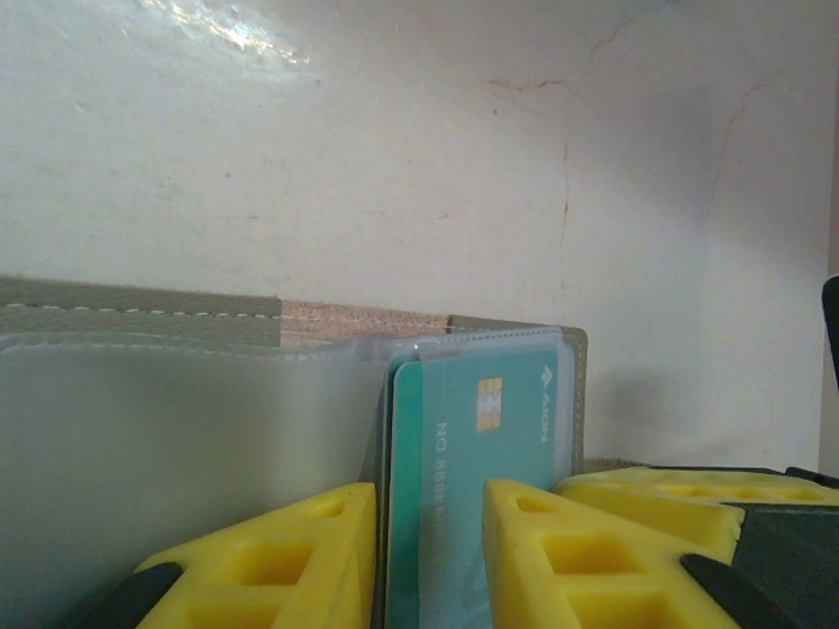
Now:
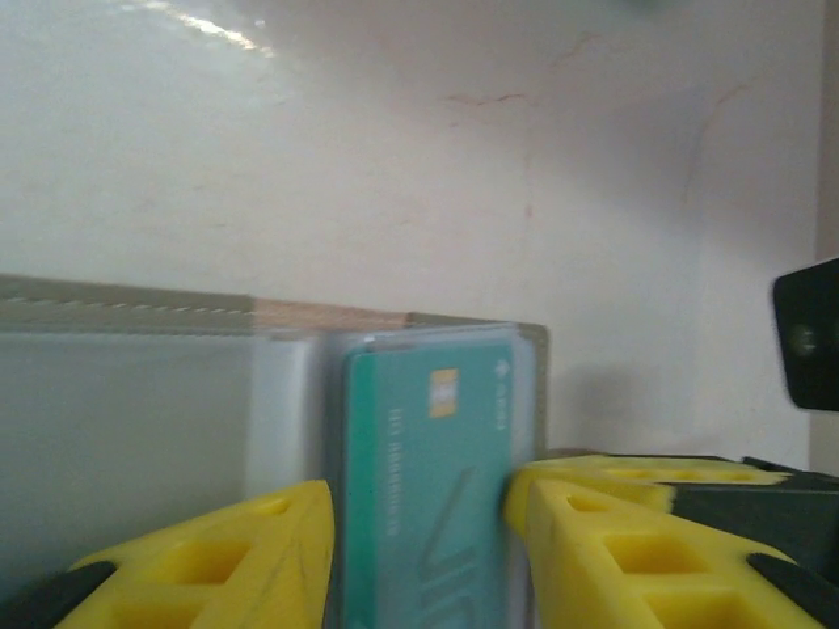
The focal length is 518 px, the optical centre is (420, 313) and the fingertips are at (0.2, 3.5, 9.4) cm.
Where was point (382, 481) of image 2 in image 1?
[427, 502]
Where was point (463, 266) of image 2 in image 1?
[503, 265]
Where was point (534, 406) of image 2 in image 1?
[573, 416]
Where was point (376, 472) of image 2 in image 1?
[422, 488]
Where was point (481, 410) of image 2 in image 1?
[526, 422]
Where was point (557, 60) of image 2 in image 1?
[596, 45]
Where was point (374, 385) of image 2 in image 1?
[422, 396]
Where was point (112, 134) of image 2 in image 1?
[132, 112]
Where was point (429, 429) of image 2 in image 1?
[474, 442]
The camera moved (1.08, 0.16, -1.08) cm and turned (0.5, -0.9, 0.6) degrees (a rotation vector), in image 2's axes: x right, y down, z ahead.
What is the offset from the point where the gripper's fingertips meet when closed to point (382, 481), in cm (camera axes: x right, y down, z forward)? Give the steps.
Same point in image 1: (427, 502)
Lens distortion: small
With the camera's turn undone = (427, 502) rotated by (-0.5, 0.9, -0.6) degrees = (437, 507)
Shift in x = 437 - 382 = 55 px
Pixels from centre = 437 - 420 = 17 px
Depth = (focal length × move right - pixels from centre × move ahead) / shift = (518 × 1.08 - 17 × (-1.08)) / 55 = (559.44 - (-18.36)) / 55 = 577.8 / 55 = 10.5 cm
Right of the camera = (x - centre x) × depth / focal length = (382 - 420) × 10.5 / 518 = -0.8 cm
Down from the camera = (y - centre y) × depth / focal length = (481 - 313) × 10.5 / 518 = 3.4 cm
Offset = (right, down, depth) - fingertips = (-0.8, 3.4, 10.5) - (0.2, 3.5, 9.4) = (-1.0, -0.1, 1.1) cm
Between the fingers? maybe
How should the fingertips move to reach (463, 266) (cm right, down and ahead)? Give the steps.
Same point in image 1: (503, 265)
Lens distortion: small
With the camera's turn undone = (503, 265) rotated by (-0.5, 0.9, -0.6) degrees = (511, 269)
Shift in x = 511 - 463 = 48 px
Pixels from centre = 511 - 420 = 91 px
Depth = (focal length × move right - pixels from centre × move ahead) / shift = (518 × 1.08 - 91 × (-1.08)) / 48 = (559.44 - (-98.28)) / 48 = 657.72 / 48 = 13.7 cm
Right of the camera = (x - centre x) × depth / focal length = (463 - 420) × 13.7 / 518 = 1.1 cm
Down from the camera = (y - centre y) × depth / focal length = (266 - 313) × 13.7 / 518 = -1.2 cm
Offset = (right, down, depth) - fingertips = (1.1, -1.2, 13.7) - (0.2, 3.5, 9.4) = (0.9, -4.7, 4.3) cm
Between the fingers? no
